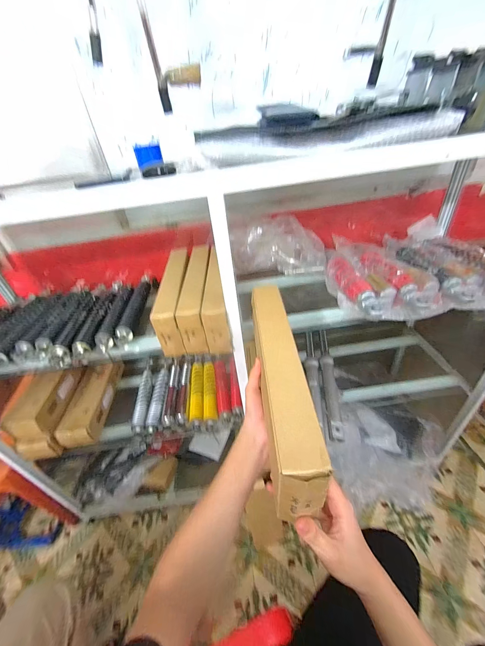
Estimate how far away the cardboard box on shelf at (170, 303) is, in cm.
72.0
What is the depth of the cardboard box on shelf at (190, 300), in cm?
71.1
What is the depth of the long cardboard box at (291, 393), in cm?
40.9
